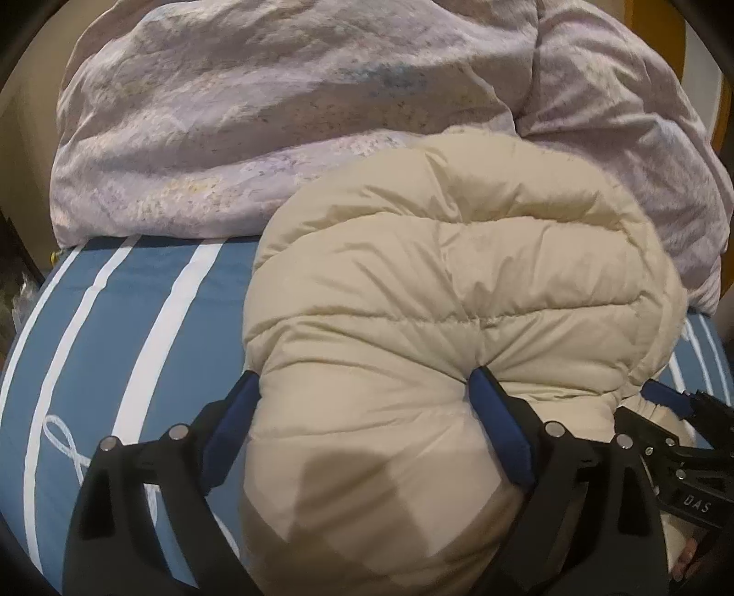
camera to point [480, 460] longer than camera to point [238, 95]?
No.
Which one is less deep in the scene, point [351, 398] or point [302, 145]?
Point [351, 398].
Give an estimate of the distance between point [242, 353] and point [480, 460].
~154 mm.
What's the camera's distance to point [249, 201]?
~211 mm.
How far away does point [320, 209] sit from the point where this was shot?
~122 mm.
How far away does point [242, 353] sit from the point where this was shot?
~172 mm.
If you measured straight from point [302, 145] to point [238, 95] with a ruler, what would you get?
~74 mm.
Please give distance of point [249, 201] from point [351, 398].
~193 mm.
